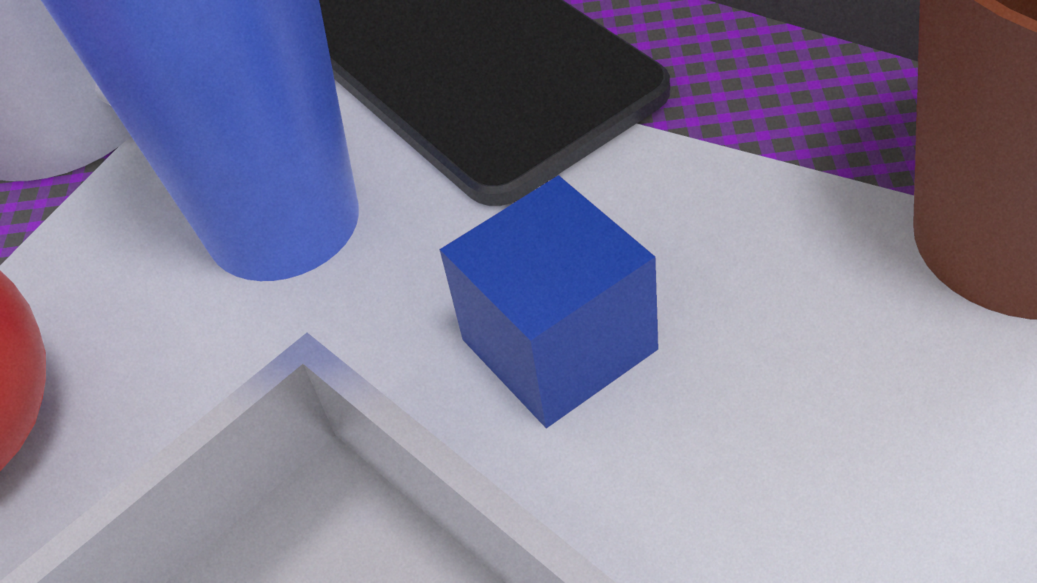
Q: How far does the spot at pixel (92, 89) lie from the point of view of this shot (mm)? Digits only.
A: 343
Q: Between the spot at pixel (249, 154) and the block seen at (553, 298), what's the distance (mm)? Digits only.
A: 85
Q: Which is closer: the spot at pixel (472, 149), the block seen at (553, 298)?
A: block seen at (553, 298)
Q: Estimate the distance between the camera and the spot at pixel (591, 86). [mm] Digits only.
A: 340
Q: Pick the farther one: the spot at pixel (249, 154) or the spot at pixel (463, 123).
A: spot at pixel (463, 123)
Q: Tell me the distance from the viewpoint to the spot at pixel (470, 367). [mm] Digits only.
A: 288
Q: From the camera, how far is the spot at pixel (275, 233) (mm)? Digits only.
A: 299
